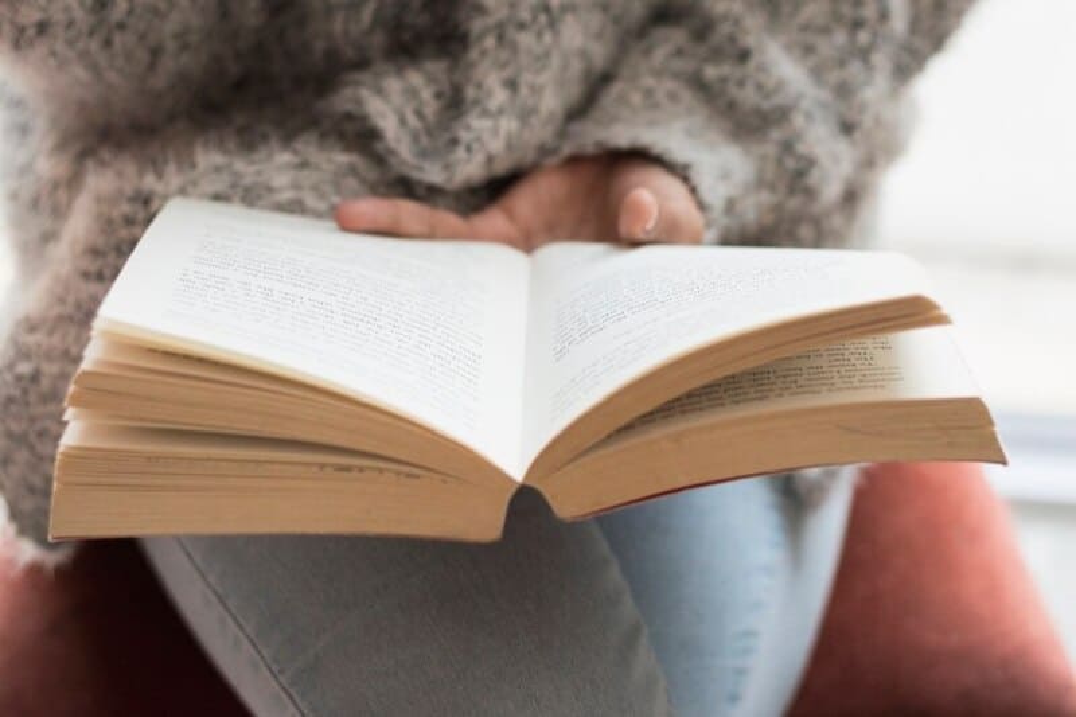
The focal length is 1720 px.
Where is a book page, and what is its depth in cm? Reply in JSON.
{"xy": [340, 312], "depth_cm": 44.1}
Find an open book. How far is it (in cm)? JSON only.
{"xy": [482, 374], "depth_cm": 44.2}
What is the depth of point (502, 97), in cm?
52.8
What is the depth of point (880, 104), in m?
0.558
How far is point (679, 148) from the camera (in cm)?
53.5
